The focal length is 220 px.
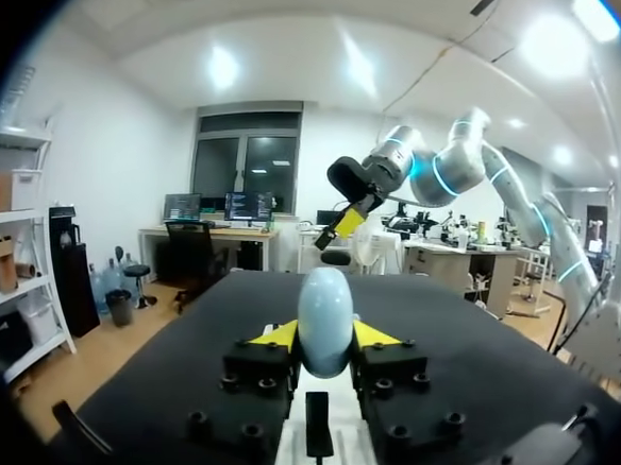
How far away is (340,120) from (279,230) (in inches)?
65.52

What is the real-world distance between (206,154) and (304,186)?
5.083ft

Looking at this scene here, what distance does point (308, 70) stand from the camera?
1921mm

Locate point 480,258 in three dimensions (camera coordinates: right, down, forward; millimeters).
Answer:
(1443, 216, 1501)

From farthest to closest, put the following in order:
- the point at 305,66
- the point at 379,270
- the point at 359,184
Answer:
the point at 305,66, the point at 379,270, the point at 359,184

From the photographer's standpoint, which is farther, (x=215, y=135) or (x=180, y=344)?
(x=215, y=135)

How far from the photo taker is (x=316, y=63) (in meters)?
1.782

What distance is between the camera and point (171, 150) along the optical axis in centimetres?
247.2

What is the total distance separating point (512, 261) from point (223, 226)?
9.456 ft

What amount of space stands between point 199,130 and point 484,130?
3.463 m

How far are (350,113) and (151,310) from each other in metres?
3.263

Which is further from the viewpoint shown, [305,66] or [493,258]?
[305,66]

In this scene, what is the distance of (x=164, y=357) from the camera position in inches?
9.01

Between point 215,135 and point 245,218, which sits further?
point 215,135

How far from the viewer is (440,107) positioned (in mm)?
2217

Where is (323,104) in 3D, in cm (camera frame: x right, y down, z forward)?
(15.7, -175.2, 269.6)

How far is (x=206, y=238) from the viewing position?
165.3cm

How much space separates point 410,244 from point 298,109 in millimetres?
2281

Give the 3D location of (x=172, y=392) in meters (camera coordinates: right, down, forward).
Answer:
(-0.161, 0.179, 0.169)

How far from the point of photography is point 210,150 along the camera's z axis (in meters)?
2.868

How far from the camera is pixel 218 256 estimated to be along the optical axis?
6.008ft

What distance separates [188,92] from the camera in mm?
2132

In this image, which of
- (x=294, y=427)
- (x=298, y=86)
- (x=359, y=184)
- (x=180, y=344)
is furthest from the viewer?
(x=298, y=86)
